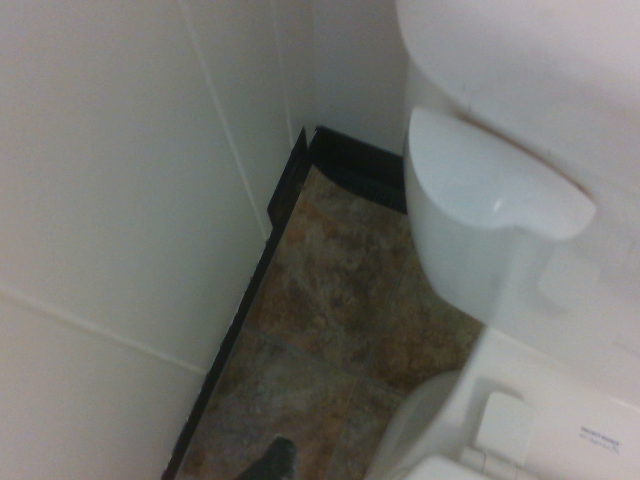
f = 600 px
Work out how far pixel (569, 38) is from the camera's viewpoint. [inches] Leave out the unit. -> 7
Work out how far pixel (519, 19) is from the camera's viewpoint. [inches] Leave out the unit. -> 7
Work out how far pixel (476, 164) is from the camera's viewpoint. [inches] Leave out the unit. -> 9
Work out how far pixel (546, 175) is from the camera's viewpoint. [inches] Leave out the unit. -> 9
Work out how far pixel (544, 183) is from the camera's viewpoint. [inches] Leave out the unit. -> 9
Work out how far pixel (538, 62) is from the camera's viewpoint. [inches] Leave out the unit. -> 7
